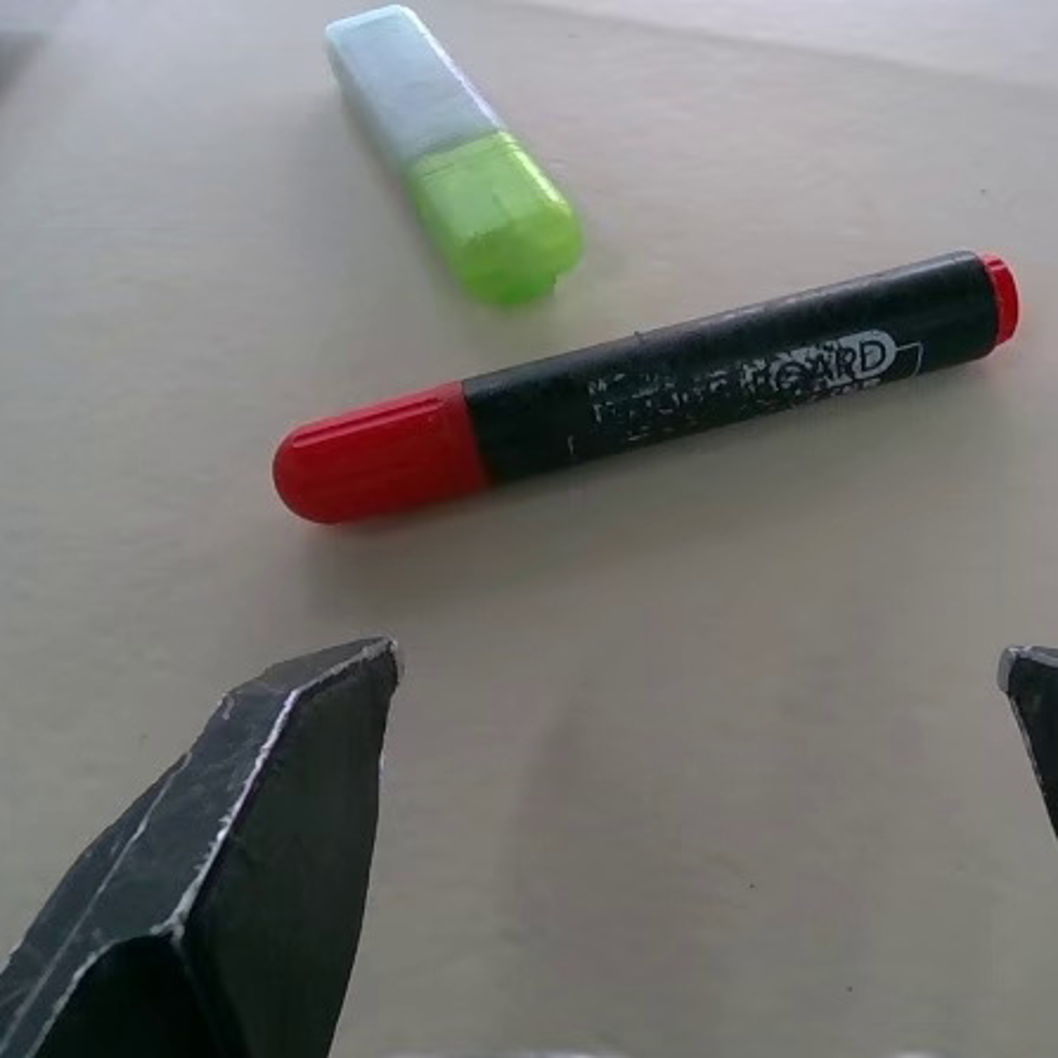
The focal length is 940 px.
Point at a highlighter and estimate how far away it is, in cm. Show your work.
Location: (455, 150)
Opposite edges: (402, 184), (499, 119)
Apparent size = sqrt((499 - 402)^2 + (184 - 119)^2) = 117 px
Physical size ≈ 2.4 cm
Depth = focal length * physical size / apparent size = 940 * 2.4 / 117 = 19.3 cm
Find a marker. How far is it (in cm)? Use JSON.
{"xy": [637, 386], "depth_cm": 15.2}
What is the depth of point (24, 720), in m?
0.13
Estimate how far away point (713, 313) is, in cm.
16.0
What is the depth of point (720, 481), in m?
0.16
